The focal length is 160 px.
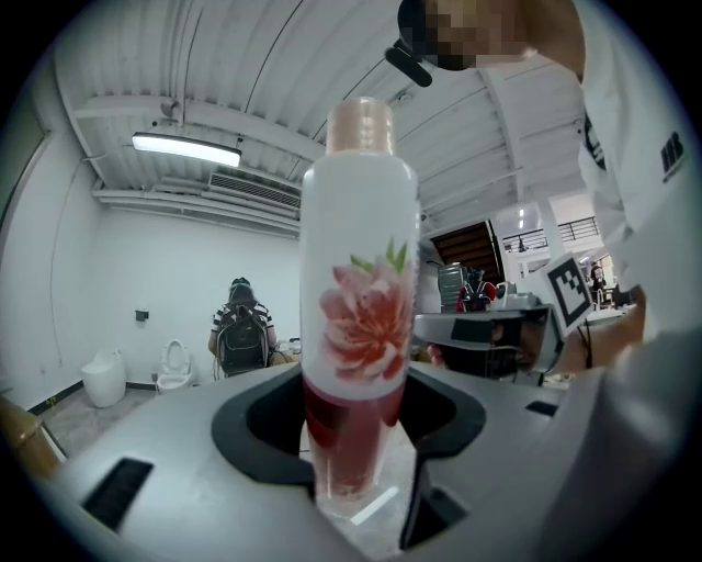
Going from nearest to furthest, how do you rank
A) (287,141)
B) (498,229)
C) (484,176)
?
(287,141), (484,176), (498,229)

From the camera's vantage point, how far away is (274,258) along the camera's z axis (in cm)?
282.1

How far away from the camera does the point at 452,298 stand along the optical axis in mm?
3110

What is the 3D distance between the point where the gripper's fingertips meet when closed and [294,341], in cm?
285.9

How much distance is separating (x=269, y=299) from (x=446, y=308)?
3.519 m

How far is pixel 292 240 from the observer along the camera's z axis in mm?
3074

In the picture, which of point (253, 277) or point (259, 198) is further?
point (253, 277)

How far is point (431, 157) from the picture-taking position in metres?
1.689

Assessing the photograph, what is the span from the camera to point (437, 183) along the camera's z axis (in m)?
2.163

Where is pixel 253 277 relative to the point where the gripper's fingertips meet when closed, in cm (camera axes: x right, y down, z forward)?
(-160.4, -11.1, 243.8)

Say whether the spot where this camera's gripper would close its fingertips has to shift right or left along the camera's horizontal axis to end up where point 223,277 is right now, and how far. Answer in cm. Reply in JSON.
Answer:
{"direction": "left", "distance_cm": 198.7}

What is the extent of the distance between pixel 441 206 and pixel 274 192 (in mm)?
2905

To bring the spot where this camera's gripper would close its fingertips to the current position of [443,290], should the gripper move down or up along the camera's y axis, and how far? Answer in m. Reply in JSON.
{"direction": "down", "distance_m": 0.159}

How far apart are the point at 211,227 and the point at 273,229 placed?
1067mm

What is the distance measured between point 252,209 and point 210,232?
839mm

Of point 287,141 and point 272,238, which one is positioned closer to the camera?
point 287,141

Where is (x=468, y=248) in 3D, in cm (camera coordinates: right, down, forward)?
(293.0, -78.6, 350.7)

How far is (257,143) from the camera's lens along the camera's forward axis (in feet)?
4.602

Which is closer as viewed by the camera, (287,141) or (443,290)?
(287,141)

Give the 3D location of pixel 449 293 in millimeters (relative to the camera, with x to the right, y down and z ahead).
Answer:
(2111, 276, 3187)

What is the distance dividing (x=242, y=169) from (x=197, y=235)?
4.523 feet

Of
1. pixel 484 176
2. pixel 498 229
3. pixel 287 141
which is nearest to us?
pixel 287 141

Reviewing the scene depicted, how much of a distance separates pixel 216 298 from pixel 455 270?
4377 mm

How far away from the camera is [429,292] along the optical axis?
538.4 centimetres

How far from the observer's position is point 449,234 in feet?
11.555

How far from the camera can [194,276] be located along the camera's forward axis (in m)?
1.953

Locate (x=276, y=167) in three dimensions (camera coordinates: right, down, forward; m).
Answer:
(-0.949, -1.489, 1.823)
